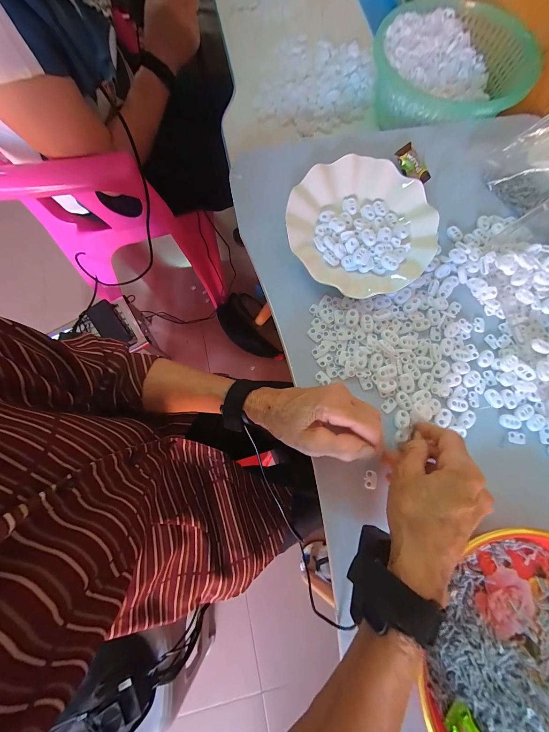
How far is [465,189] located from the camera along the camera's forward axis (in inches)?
14.22

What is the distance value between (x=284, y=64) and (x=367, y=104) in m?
0.167

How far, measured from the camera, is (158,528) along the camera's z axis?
32.5cm

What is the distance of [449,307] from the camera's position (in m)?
0.324

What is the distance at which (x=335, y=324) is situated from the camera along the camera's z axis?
31.8 centimetres

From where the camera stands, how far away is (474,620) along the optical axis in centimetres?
24.5

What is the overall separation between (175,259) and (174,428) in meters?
0.962

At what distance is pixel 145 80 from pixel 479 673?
2.974 ft

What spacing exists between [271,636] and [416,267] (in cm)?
109.3

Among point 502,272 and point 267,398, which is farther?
point 502,272

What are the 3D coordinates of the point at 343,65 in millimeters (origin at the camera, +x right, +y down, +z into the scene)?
(119, -516, 458)

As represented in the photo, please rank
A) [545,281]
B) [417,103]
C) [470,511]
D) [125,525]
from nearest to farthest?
1. [470,511]
2. [125,525]
3. [545,281]
4. [417,103]

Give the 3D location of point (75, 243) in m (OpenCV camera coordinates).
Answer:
(-0.556, -0.342, 0.746)

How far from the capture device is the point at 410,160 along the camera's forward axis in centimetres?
34.9

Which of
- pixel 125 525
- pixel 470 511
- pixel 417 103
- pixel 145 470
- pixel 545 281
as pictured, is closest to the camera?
pixel 470 511

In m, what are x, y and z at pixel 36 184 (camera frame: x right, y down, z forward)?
(-0.401, -0.307, 0.450)

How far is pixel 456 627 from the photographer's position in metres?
0.242

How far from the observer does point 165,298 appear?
1.126 m

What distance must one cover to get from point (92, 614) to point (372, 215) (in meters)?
0.478

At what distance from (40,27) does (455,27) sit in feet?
2.104

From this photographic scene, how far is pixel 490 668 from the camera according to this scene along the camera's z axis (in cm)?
23.3

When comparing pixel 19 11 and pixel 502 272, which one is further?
pixel 19 11

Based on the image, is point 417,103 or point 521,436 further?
point 417,103
